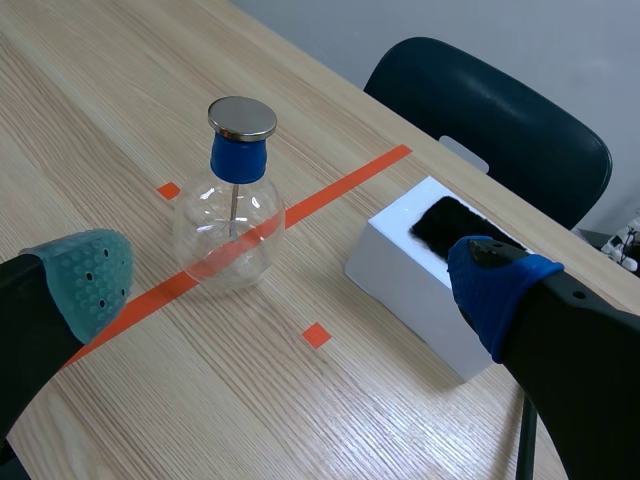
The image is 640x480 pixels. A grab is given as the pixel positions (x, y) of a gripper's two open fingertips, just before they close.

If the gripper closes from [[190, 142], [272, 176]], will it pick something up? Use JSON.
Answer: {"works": true}

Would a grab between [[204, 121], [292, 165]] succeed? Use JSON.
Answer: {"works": true}

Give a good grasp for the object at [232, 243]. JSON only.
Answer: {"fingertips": [[188, 156], [284, 169]]}

